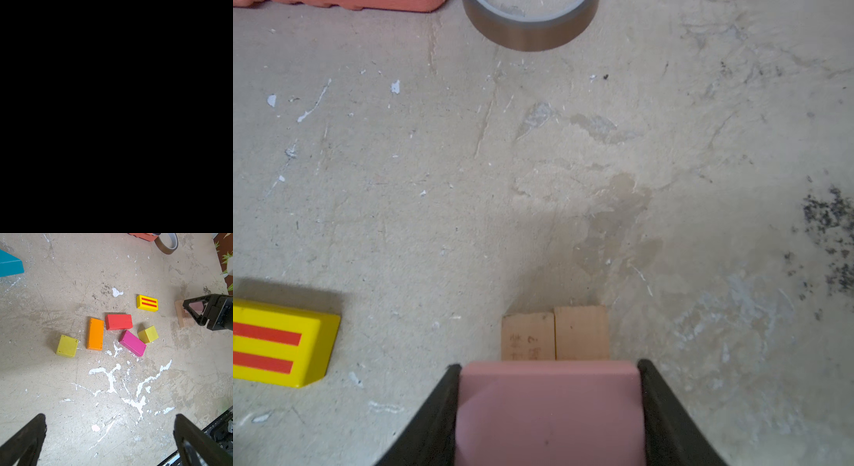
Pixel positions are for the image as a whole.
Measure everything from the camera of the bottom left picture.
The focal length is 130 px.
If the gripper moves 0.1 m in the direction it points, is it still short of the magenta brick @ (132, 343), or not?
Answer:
yes
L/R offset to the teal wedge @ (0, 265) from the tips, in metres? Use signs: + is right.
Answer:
-0.163
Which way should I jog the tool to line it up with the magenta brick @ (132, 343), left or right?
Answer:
right
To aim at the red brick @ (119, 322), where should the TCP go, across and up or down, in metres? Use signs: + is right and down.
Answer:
(0.023, -0.006)
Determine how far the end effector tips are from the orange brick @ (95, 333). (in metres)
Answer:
0.183
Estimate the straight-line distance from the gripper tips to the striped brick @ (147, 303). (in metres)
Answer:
0.295
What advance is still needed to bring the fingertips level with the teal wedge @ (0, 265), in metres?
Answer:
0.169
